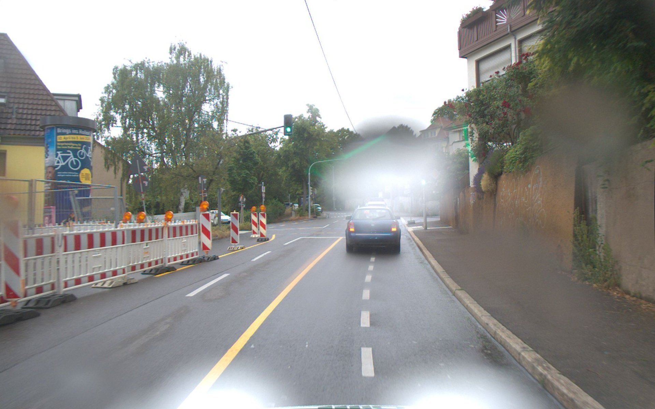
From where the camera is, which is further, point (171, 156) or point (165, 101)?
point (165, 101)

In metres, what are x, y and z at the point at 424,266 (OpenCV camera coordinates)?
(2.29, 1.56, 13.77)

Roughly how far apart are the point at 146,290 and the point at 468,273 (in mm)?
6316

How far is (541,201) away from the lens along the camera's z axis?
1299 centimetres

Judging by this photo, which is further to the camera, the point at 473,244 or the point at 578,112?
the point at 473,244

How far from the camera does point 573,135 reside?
365 inches

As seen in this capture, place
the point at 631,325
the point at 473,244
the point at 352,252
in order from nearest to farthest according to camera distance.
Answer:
the point at 631,325, the point at 352,252, the point at 473,244

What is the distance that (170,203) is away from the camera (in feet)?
115

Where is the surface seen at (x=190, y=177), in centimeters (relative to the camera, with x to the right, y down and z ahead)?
(-708, -111, 2744)

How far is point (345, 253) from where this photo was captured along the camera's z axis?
56.4 ft

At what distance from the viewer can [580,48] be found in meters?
6.36

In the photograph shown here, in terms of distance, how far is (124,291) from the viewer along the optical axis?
10325 mm

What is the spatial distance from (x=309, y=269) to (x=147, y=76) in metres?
27.1

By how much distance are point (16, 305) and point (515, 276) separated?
8443 millimetres

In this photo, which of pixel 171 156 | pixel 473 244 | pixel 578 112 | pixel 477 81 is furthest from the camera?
pixel 171 156

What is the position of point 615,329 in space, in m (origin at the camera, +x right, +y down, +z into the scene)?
(3.18, 1.37, 6.20)

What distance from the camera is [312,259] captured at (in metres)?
16.1

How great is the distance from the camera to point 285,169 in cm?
6566

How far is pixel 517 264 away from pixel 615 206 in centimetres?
365

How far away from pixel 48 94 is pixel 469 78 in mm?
22450

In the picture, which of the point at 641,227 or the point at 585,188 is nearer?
the point at 641,227

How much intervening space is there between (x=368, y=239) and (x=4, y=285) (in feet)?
34.4

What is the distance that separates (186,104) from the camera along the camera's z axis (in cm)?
3497
